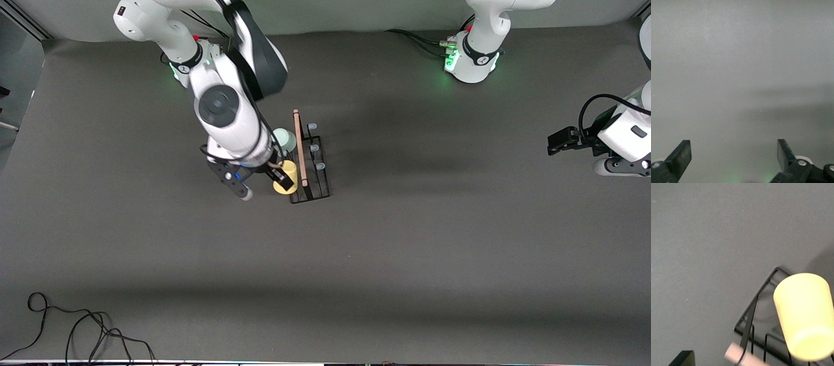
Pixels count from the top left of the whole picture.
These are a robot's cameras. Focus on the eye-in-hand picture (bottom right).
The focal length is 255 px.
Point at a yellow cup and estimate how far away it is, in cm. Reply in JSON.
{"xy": [807, 317], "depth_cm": 27.5}
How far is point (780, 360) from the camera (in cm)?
45.3
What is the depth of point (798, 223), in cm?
39.9
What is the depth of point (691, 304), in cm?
42.9
